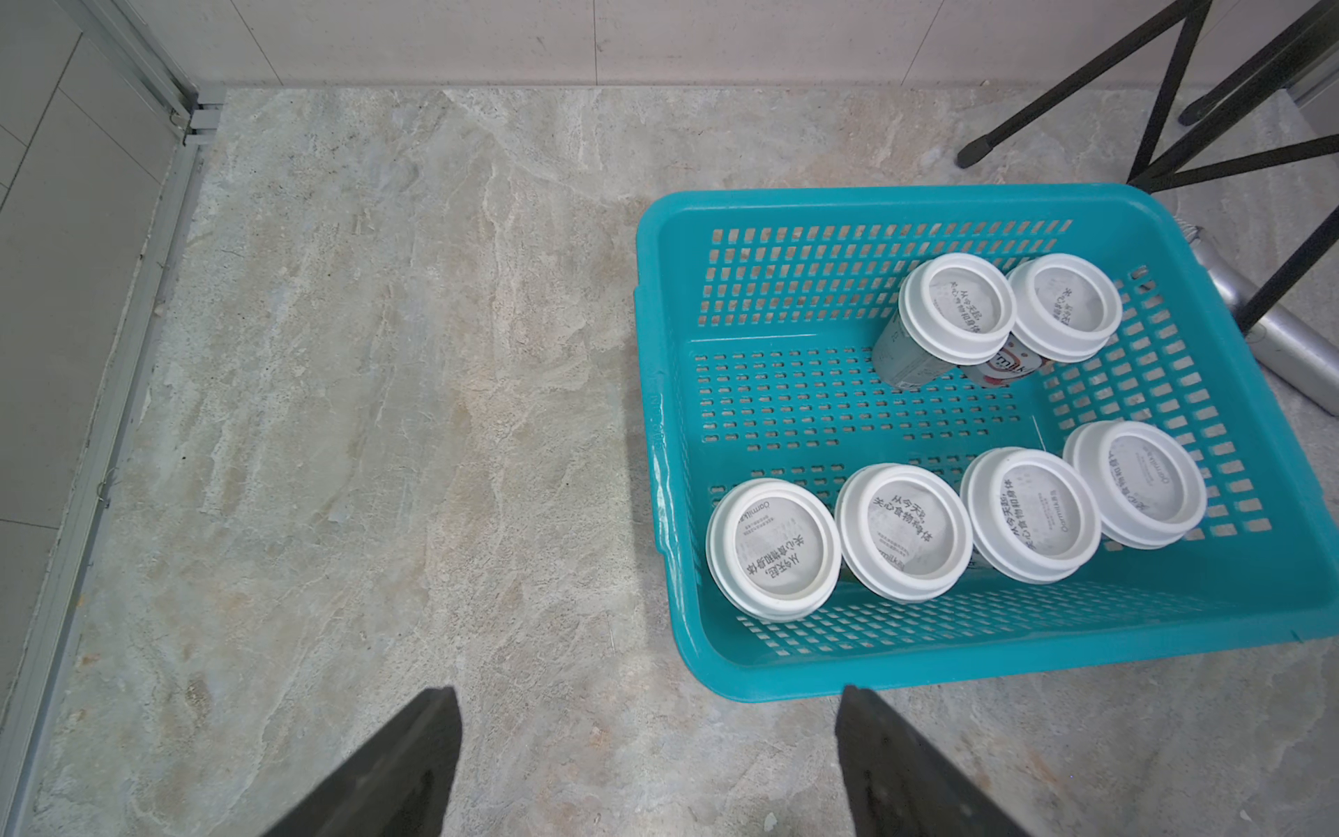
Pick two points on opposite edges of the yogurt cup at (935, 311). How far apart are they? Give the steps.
Real size: about 6.4 cm
Opposite edges: (917, 266), (957, 365)
Size in the image = sqrt((957 - 917)^2 + (365 - 266)^2) = 107 px
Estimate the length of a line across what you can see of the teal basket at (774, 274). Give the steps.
Real size: about 26.1 cm
Opposite edges: (961, 186), (1011, 673)
Size in the image = sqrt((1011 - 961)^2 + (673 - 186)^2) = 490 px
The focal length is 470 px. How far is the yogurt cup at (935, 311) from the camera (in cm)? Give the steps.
Depth = focal length * real size / size in the image = 470 * 6.4 / 107 = 28.1 cm
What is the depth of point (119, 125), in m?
0.375
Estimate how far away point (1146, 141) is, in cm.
39.4
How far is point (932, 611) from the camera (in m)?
0.267
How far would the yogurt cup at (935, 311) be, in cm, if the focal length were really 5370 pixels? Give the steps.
Depth = focal length * real size / size in the image = 5370 * 6.4 / 107 = 321.2 cm
